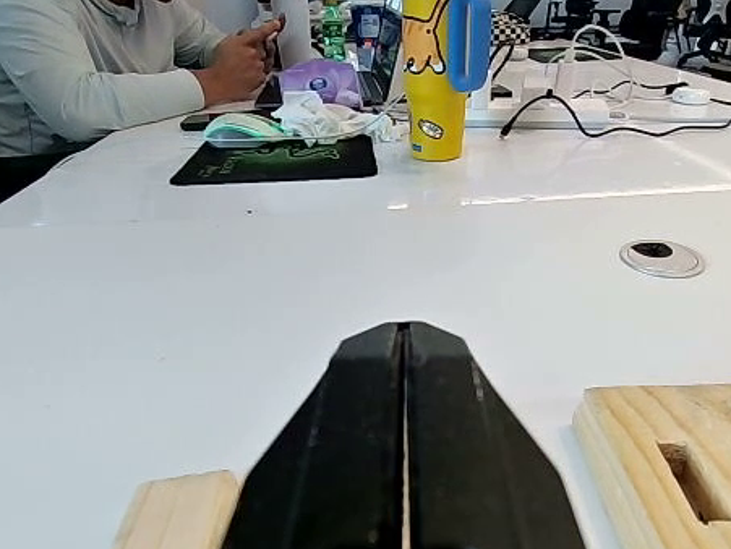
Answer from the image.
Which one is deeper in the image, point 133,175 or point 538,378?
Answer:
Between point 538,378 and point 133,175, the object deeper in the scene is point 133,175.
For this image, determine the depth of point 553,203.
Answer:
Seen from the camera, point 553,203 lies at a depth of 479 millimeters.
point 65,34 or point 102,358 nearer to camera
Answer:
Of point 65,34 and point 102,358, the camera is closer to point 102,358.
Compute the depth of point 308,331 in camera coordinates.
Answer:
The range from the camera to point 308,331 is 317 millimeters.
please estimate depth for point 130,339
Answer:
Point 130,339 lies at roughly 319 millimeters from the camera.
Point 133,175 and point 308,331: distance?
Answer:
Measured in 3D, the distance from point 133,175 to point 308,331 is 421 millimeters.
